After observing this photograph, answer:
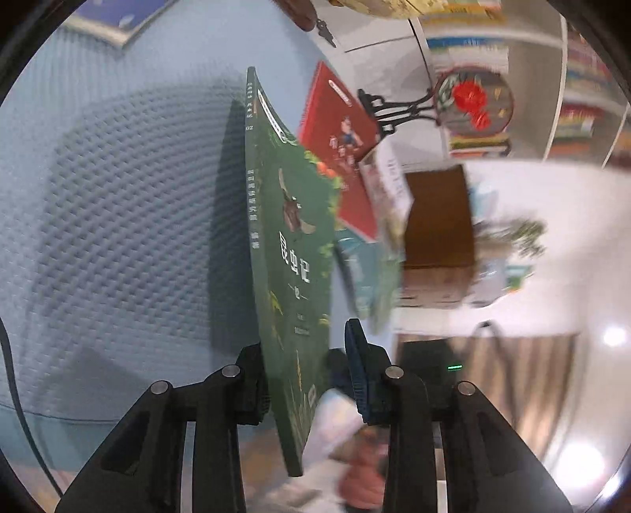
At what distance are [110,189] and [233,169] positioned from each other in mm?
88

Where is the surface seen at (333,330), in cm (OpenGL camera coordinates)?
(2.3, -7.8, -27.6)

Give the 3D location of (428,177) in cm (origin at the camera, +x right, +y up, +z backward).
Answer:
(42.1, 31.2, -77.6)

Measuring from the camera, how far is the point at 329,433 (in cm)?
28.1

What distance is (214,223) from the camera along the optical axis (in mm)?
143

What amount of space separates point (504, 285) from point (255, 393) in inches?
59.31

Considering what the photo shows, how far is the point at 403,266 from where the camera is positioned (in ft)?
2.420

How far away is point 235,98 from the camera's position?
14.8 cm

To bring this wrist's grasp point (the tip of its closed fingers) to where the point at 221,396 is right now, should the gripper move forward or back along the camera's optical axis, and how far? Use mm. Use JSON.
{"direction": "back", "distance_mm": 67}

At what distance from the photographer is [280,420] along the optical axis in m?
0.067

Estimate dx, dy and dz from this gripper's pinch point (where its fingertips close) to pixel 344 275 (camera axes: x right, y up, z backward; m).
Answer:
(0.040, 0.019, -0.172)

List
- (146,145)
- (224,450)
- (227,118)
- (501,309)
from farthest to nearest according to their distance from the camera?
(501,309), (227,118), (146,145), (224,450)

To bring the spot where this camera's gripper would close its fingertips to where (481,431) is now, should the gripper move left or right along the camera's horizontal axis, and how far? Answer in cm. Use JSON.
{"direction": "right", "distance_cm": 5.1}

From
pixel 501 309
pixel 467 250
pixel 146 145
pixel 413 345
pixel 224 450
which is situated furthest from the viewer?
pixel 501 309

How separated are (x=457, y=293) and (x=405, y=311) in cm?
85.8

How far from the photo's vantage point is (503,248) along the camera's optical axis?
74.0cm

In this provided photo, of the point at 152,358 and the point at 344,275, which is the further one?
the point at 344,275

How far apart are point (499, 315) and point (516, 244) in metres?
0.714

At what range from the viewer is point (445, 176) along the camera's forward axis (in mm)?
738

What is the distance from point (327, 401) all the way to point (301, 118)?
13.19 inches

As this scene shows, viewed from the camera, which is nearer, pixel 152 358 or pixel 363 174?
pixel 152 358

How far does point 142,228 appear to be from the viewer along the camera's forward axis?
0.332ft

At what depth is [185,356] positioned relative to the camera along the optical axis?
120mm

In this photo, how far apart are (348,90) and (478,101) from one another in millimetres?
331

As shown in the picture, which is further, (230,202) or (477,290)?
(477,290)

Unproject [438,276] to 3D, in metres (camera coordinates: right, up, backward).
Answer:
(0.439, -0.046, -0.767)

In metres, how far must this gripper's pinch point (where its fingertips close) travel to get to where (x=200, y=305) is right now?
0.068
